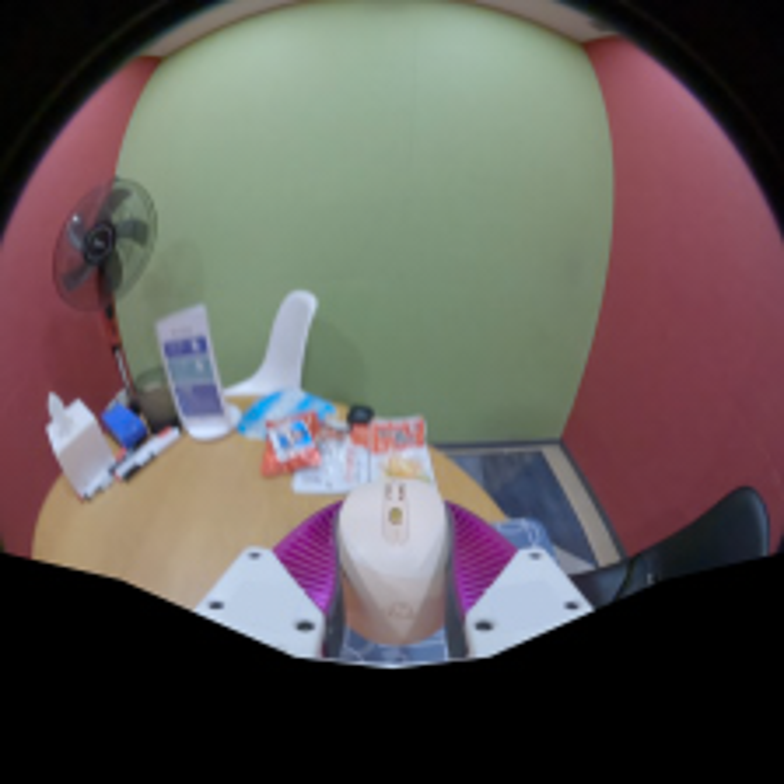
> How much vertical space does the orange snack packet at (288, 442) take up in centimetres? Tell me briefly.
It's 3.4cm tall.
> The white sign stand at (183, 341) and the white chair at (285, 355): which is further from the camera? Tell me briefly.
the white chair
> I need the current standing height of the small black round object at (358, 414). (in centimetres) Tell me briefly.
It's 1.6cm tall.
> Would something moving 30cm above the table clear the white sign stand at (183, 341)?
Yes.
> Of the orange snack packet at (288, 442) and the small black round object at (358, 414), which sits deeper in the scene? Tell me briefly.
Looks like the small black round object.
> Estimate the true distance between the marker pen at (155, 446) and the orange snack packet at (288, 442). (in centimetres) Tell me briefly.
24.4cm
